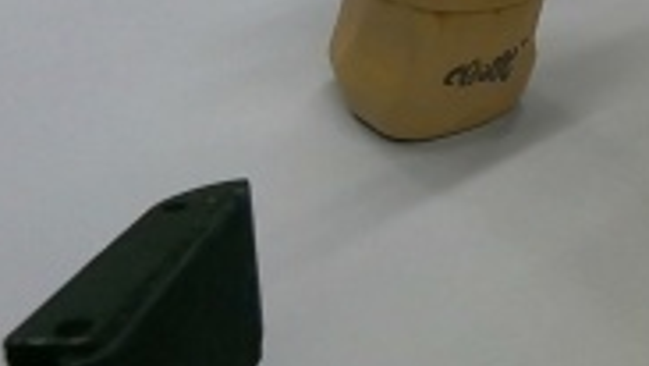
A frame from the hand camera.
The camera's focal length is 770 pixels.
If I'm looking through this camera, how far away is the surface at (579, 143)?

Its depth is about 0.308 m.

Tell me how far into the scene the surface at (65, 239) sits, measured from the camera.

Close to 0.269 m.

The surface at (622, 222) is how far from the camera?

Somewhere near 0.275 m.

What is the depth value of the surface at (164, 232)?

0.086 m from the camera.

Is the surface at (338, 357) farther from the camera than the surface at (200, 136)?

Nope

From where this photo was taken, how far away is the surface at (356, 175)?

Approximately 0.292 m.

